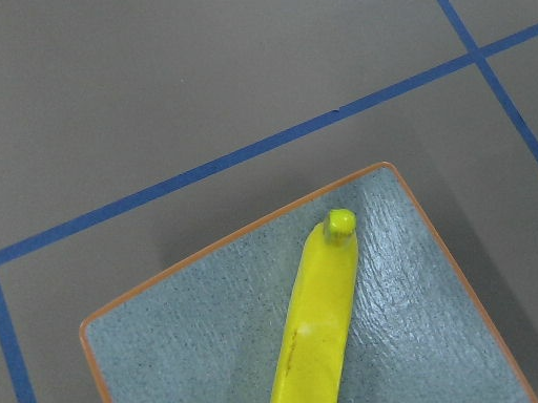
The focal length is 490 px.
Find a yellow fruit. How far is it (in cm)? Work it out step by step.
Position in the image: (308, 372)
Edges: (290, 302), (350, 312)
Size in pixels = √((350 − 290)² + (312 − 302)²) = 61 px
Physical size ≈ 3.4 cm
Depth = focal length × physical size / size in pixels = 490 × 3.4 / 61 = 27.3 cm
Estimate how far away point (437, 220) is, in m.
0.376
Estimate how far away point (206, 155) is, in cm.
37.1
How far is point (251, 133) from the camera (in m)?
0.380
